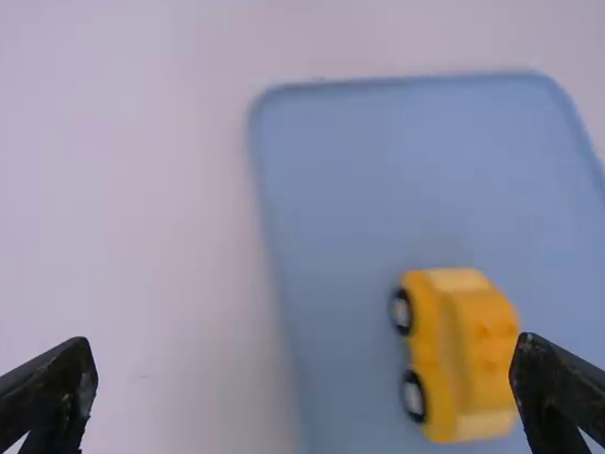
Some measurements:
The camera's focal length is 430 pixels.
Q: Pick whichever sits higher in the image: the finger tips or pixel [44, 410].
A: The finger tips
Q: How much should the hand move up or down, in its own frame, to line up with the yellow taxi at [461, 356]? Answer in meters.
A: 0.093 meters down
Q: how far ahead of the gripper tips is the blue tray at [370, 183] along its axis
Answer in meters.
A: 0.205 meters
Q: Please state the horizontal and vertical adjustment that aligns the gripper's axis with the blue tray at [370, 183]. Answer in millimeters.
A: 46 millimeters to the right and 46 millimeters down
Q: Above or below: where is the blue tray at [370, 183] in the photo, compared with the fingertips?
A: Above
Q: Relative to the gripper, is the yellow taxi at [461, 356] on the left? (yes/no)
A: No
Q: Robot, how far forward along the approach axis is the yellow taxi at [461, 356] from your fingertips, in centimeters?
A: 9.1 centimeters
